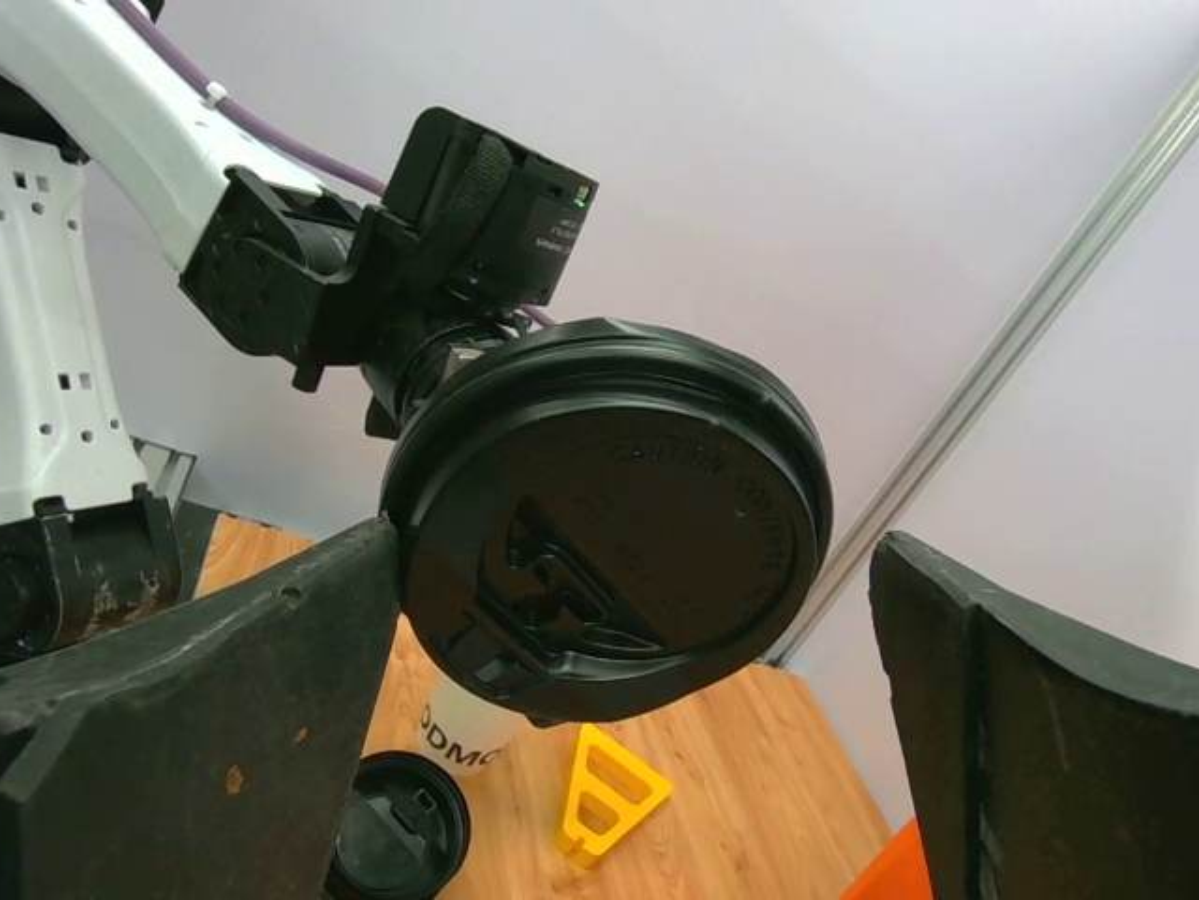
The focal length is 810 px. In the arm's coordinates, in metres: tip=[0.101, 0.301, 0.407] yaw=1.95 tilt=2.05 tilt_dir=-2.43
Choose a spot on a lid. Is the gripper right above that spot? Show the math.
Lid: pixel (611, 516)
Spot straight below the gripper: (539, 689)
Gap right in the image ≈ -0.008 m (measured in the arm's xy plane; from this camera angle, the point appears right of the landing spot)
Gap up in the image ≈ -0.011 m (measured in the arm's xy plane; from this camera angle, the point appears above the landing spot)
Image right, in the arm's axes = (cos(yaw), sin(yaw)) = (cos(1.95), sin(1.95)) = (-0.370, 0.929)
Image up, in the arm's axes = (-sin(yaw), cos(yaw)) = (-0.929, -0.370)
Move = gap right * image right + gap up * image up = -0.008 * (-0.370, 0.929) + (-0.011) * (-0.929, -0.370) = (0.013, -0.003) m
Goal = tip + move = (0.101, 0.301) + (0.013, -0.003) = (0.114, 0.298) m
Length of the move = sqrt(0.013^2 + (-0.003)^2) = 0.013 m
Lined up (within 0.02 m)? 0.013 < 0.02, so yes
